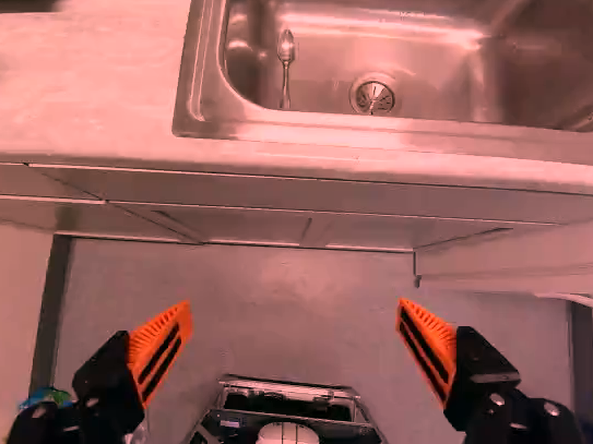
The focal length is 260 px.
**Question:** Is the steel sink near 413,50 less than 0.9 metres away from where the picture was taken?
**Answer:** yep

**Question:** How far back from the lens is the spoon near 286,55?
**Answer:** about 0.582 metres

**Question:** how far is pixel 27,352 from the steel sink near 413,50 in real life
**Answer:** about 1.592 metres

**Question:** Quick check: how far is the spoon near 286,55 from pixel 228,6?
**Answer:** about 0.238 metres

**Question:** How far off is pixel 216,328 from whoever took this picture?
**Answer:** about 1.064 metres

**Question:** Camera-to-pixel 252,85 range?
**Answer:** about 0.542 metres

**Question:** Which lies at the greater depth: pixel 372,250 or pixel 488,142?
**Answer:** pixel 372,250

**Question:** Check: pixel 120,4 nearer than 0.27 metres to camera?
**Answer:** nope

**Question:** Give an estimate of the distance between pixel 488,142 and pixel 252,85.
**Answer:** about 0.422 metres

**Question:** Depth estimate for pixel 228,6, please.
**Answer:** about 0.364 metres

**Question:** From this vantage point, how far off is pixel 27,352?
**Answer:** about 0.925 metres

